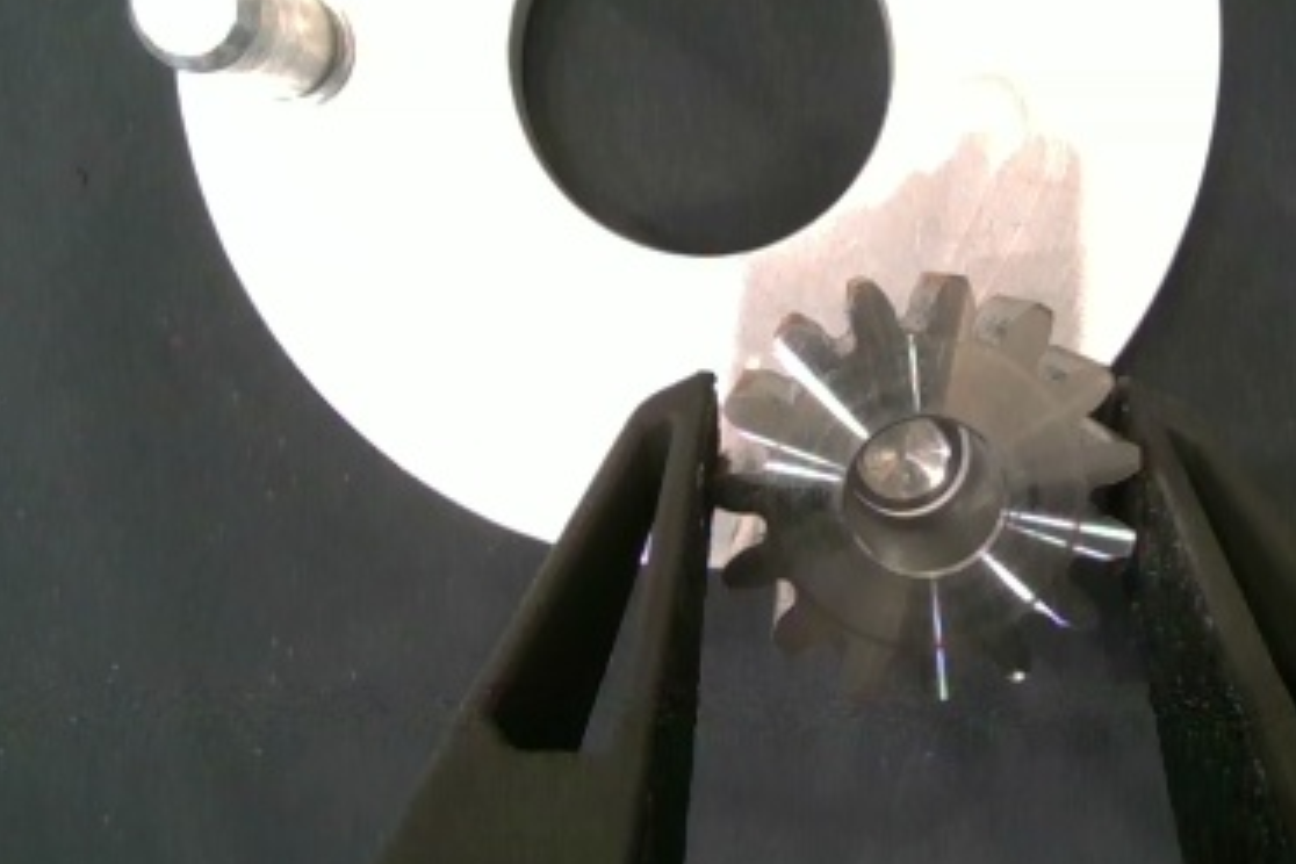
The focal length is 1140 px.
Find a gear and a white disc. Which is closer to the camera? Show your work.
Gear: pixel (928, 451), depth ≈ 10.7 cm
White disc: pixel (479, 318), depth ≈ 15.3 cm
Depths: 10.7 < 15.3
Answer: gear
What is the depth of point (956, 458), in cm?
10.7
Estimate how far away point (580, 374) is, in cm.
15.5
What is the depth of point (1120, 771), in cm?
17.7
